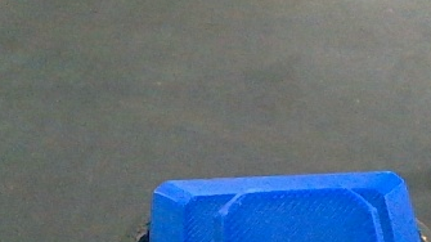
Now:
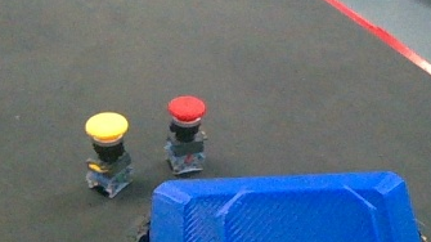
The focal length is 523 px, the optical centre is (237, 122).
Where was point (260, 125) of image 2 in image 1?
out of view
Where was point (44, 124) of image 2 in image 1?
[381, 111]
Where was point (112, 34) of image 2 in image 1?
[425, 46]
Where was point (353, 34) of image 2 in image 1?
out of view
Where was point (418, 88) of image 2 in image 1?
out of view
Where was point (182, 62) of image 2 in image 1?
out of view
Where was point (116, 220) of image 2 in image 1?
out of view
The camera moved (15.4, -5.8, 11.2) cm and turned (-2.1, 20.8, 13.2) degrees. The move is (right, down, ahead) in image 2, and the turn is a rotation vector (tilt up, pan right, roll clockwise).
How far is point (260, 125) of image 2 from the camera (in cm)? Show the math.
In image 1: out of view, so can't triangulate
Depth ≈ 66.3 cm
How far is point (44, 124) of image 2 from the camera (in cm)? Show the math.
In image 1: (381, 111)
Lens distortion: small
Corrected for the turn = (381, 111) rotated by (2.1, -20.8, -13.2) degrees = (181, 82)
Parallax in x = 181 − 44 = 137 px
Pixels from centre = 181 − 237 = -56 px
Depth = (focal length × move right − pixels from centre × move ahead) ÷ parallax = (523 × 15.4 − (-56) × 11.2) ÷ 137 = (8054.2 − (-627.2)) ÷ 137 = 8681.4 ÷ 137 = 63.4 cm
